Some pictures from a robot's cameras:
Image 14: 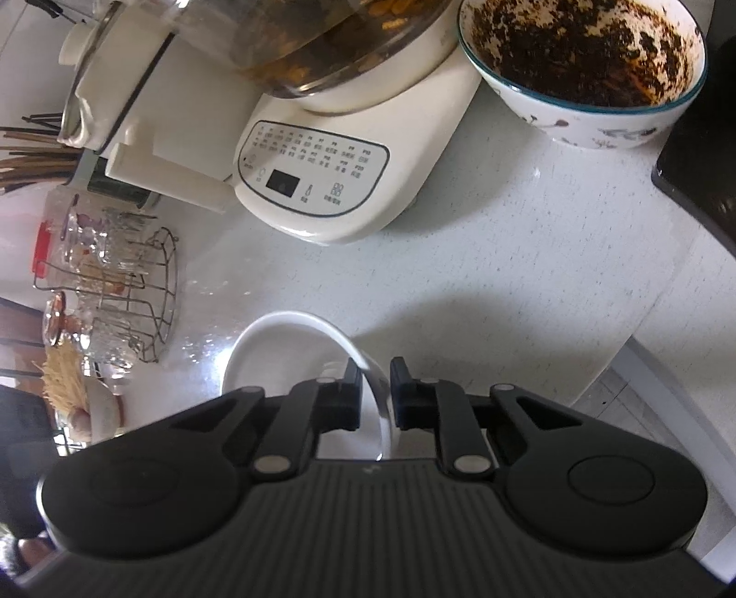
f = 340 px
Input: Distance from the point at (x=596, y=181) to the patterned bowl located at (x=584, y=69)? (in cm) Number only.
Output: 6.5
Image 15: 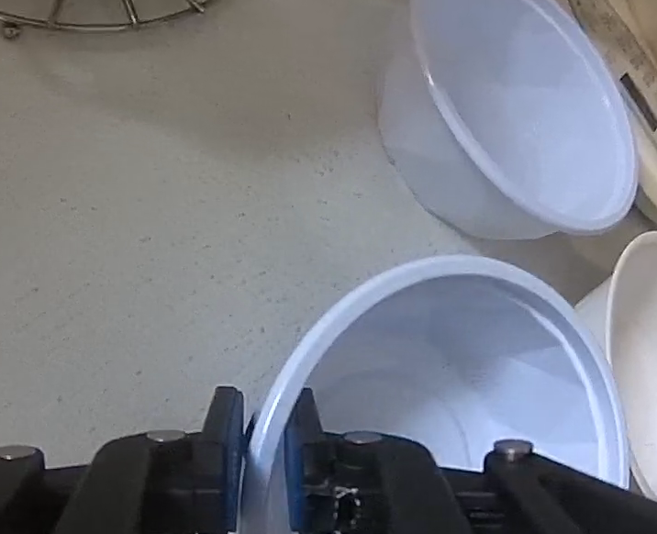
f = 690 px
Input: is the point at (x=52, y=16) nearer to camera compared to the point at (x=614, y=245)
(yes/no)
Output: yes
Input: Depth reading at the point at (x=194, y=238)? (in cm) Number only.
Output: 20.4
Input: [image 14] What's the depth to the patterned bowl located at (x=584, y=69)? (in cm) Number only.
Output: 13.1
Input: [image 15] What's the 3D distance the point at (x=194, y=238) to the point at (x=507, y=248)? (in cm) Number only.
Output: 13.3
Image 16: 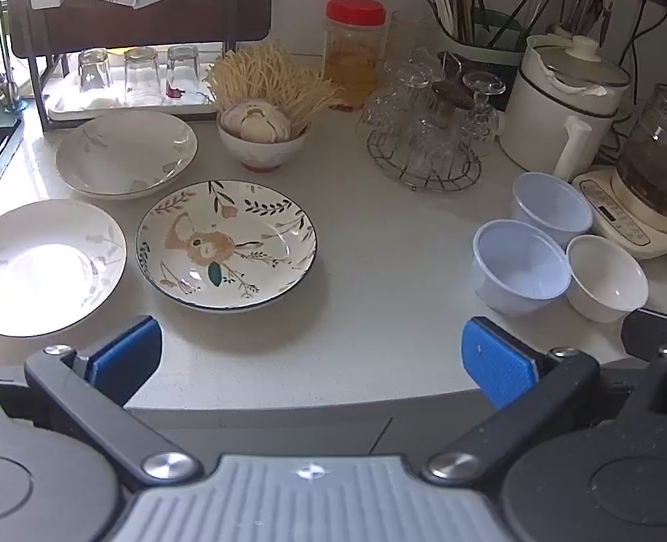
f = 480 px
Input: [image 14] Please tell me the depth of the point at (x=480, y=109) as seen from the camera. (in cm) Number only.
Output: 17.7
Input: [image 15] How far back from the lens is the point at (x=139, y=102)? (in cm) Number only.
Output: 20.8
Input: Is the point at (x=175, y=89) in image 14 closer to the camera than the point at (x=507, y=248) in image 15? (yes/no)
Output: yes
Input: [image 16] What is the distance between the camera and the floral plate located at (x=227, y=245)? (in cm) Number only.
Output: 50.2
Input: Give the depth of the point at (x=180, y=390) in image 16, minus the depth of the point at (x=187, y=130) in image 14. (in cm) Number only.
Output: 17.4
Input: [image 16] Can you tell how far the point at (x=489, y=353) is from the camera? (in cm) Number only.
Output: 12.5
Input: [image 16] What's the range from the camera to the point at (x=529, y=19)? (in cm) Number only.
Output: 74.9
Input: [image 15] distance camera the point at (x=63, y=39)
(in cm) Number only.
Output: 20.1
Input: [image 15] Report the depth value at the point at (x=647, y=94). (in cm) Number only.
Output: 31.7
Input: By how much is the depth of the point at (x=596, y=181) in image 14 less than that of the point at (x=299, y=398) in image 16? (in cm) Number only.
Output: 26.5
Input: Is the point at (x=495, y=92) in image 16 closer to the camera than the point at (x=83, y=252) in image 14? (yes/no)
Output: no
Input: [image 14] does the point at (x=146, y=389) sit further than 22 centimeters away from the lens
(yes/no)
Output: yes
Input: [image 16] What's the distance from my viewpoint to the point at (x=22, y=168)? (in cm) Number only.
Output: 54.3
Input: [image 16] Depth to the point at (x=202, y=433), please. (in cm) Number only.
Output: 39.6
